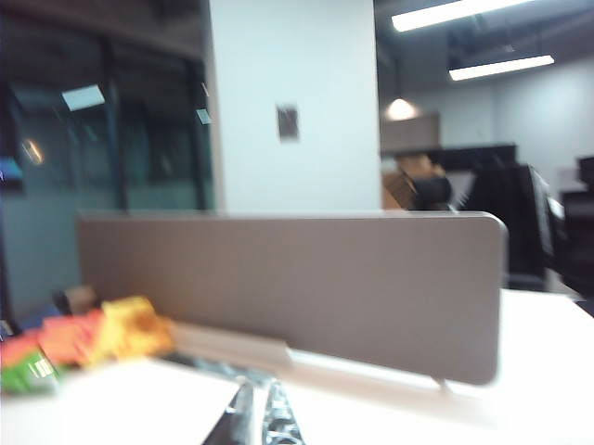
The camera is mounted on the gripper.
distance camera pixel (232,88)
a. 1.34 metres
b. 2.43 metres
Answer: b
What's the spatial distance between pixel (220,121) and pixel (543,276)?
a. 2.02 metres
b. 1.03 metres
Answer: a
Would pixel (220,121) be farther from the viewpoint than pixel (116,281)?
a. Yes
b. No
Answer: a
Q: distance between pixel (116,281) and pixel (232,88)?
a. 6.78 metres
b. 14.25 metres
c. 3.23 metres
d. 1.54 metres
Answer: d
Which is nearer in depth, pixel (129,83) or pixel (416,44)?
a. pixel (416,44)
b. pixel (129,83)
Answer: b
